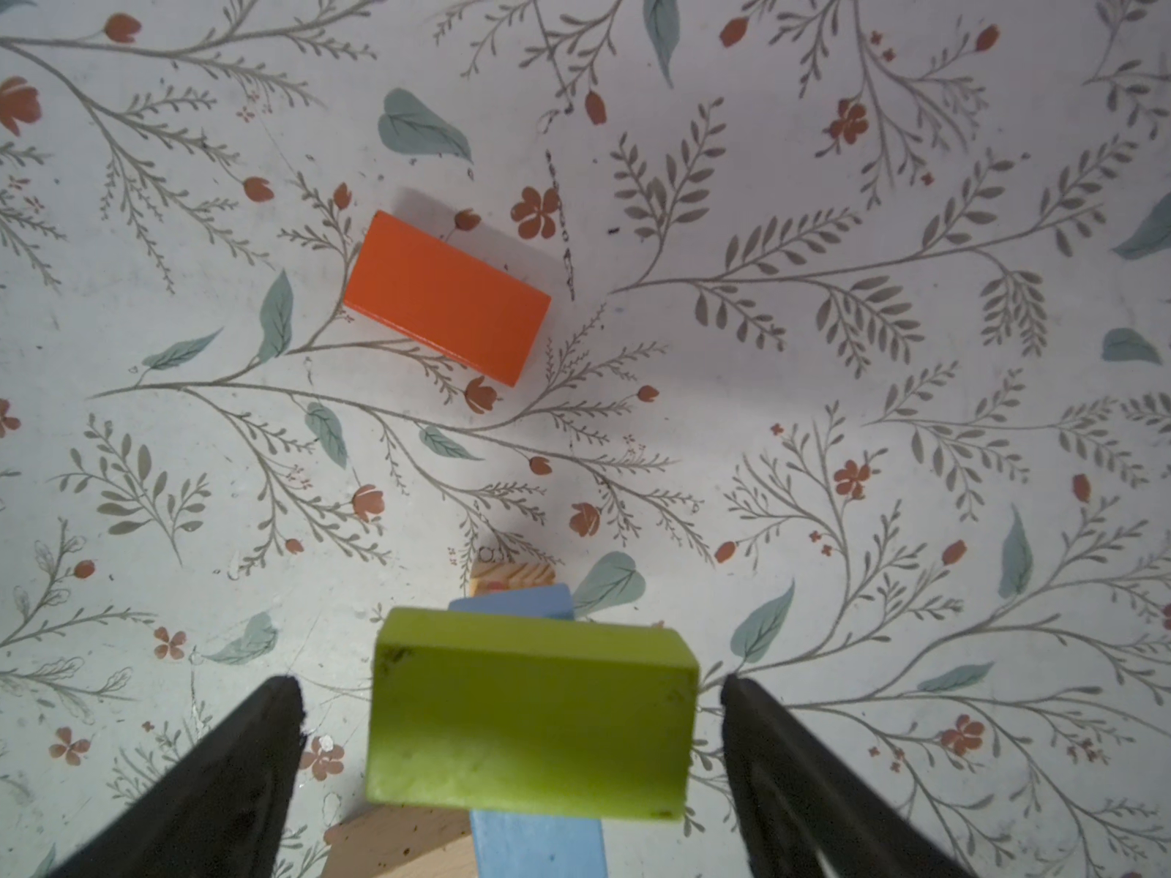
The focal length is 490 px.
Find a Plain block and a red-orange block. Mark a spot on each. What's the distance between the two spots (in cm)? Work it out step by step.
Plain block: pixel (525, 715), depth ≈ 8.9 cm
Red-orange block: pixel (441, 297), depth ≈ 15.3 cm
Gap in the image plane ≈ 9.0 cm
Depth gap = 15.3 − 8.9 = 6.4 cm
Distance = √(gap in the image plane² + depth gap²) = √(9.0² + 6.4²) = 11.0 cm
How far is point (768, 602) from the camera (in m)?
0.181
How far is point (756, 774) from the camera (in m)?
0.082
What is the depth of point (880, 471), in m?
0.176
